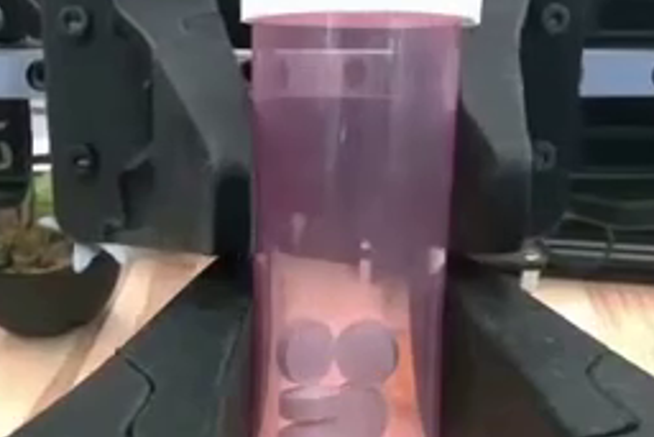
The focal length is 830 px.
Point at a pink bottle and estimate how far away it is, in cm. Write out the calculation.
Location: (346, 269)
Opposite edges: (256, 274), (445, 274)
Size in pixels = 445 - 256 = 189 px
Real size ≈ 2.1 cm
Distance from the camera = focal length · real size / size in pixels = 830 · 2.1 / 189 = 9.2 cm
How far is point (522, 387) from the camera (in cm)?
7.0
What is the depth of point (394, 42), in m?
0.086
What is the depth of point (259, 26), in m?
0.091
